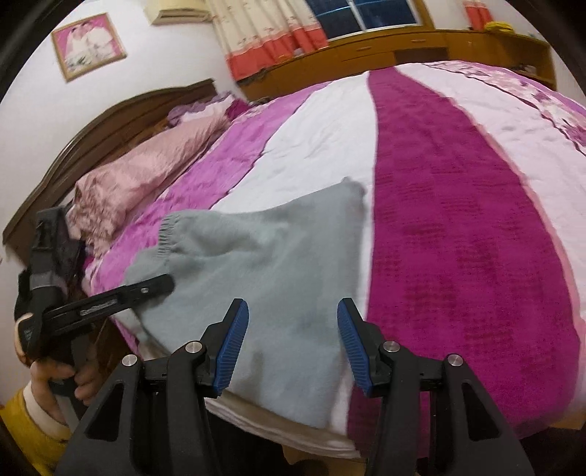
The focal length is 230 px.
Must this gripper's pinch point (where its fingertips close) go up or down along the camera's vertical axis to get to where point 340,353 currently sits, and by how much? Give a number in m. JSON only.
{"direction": "down", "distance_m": 0.031}

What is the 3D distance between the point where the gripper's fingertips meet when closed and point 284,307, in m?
0.035

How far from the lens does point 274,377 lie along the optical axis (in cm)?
12.8

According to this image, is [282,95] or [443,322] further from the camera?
[282,95]

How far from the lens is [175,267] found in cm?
21.7

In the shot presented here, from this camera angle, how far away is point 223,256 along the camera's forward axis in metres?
0.217

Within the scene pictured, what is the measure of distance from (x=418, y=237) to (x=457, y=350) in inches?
3.71

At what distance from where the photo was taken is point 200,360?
2.79 inches

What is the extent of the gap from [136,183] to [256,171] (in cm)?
47.7

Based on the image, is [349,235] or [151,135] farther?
[151,135]

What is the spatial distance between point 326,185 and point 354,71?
87.35 inches

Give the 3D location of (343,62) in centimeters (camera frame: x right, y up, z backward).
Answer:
(49.2, 179.3, -162.4)

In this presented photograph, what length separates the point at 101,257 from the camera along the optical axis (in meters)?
0.577

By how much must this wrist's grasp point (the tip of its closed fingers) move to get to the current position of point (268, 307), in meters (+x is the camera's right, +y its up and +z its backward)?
(-0.020, -0.010, -0.037)

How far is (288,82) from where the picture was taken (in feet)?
6.329

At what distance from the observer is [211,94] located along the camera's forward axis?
66.01 inches

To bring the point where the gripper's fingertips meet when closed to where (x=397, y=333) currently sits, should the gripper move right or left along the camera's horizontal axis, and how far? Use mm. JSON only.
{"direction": "right", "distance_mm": 66}

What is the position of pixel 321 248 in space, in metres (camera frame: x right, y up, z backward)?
(0.023, -0.002, -0.183)

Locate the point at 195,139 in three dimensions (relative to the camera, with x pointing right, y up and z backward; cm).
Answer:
(-42.8, 46.6, -84.3)

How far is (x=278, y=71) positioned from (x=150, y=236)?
2332 mm

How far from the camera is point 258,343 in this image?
14.7 cm

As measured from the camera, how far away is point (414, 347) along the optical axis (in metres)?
0.114

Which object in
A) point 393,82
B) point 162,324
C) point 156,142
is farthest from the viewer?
point 156,142

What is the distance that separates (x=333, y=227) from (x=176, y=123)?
5.247 ft

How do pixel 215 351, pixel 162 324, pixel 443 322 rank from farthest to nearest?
pixel 162 324, pixel 443 322, pixel 215 351

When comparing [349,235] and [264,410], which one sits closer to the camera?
[264,410]

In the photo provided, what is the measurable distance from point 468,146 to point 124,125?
66.60 inches
